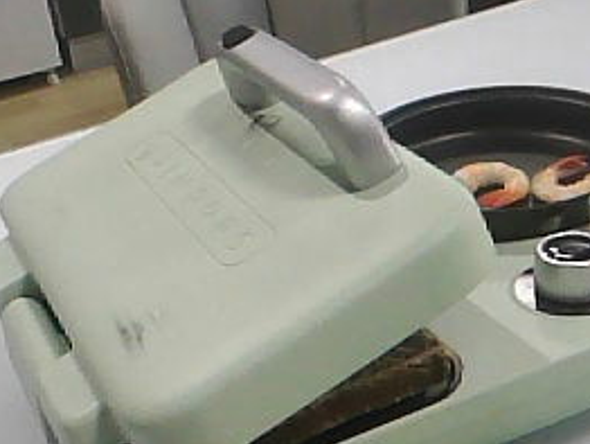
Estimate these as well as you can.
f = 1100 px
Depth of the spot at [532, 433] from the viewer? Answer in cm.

~50.7 cm

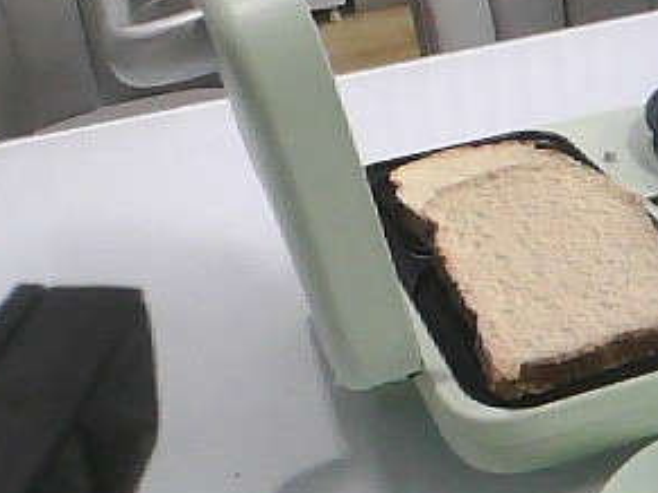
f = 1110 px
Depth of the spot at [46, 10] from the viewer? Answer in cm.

~169.0 cm

